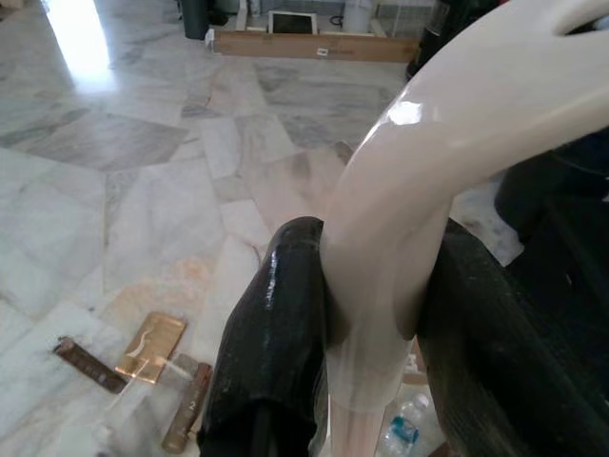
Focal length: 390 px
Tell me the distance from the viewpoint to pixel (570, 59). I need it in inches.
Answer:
2.8 in
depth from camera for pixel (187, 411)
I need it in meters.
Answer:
0.709 m
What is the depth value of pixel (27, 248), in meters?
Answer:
0.951 m
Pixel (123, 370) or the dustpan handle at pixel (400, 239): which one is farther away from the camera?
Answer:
pixel (123, 370)
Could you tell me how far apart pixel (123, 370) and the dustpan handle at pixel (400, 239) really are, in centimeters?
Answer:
84.2 cm
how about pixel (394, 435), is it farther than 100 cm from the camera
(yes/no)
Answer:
no
